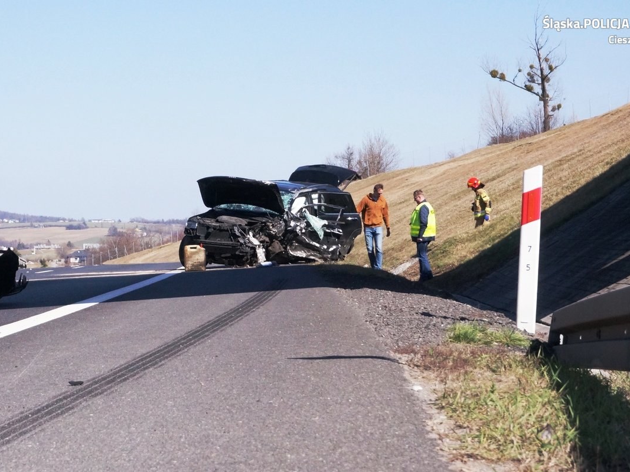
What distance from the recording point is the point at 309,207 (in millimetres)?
18765

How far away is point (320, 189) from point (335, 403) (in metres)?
14.8

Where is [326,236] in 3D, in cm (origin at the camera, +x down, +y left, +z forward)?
(1, -27, 1885)

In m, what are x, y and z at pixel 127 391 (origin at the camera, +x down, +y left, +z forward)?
(1.02, 1.23, 5.07)

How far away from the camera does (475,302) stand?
39.7ft

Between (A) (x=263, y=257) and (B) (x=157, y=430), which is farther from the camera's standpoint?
(A) (x=263, y=257)

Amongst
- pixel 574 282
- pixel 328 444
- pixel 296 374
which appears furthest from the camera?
pixel 574 282

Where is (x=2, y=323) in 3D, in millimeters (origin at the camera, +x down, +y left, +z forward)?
(995, 3544, 8745)

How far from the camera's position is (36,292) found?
13.2 meters

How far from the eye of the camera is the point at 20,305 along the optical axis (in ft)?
35.7

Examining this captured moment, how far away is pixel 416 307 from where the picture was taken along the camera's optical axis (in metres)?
9.57

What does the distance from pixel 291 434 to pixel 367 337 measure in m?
3.08

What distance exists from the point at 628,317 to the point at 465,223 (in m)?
22.3

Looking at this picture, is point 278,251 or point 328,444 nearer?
point 328,444

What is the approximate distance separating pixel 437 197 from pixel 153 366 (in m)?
41.3

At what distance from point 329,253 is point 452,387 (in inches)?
543

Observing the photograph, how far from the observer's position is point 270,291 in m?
11.6

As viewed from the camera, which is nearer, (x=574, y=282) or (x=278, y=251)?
(x=574, y=282)

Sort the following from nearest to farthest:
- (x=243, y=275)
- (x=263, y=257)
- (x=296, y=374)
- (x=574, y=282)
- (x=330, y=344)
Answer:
1. (x=296, y=374)
2. (x=330, y=344)
3. (x=574, y=282)
4. (x=243, y=275)
5. (x=263, y=257)

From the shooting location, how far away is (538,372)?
5.19m

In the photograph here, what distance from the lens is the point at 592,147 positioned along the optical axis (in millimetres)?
33120

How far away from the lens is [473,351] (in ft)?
20.2

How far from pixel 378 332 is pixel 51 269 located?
19717 millimetres
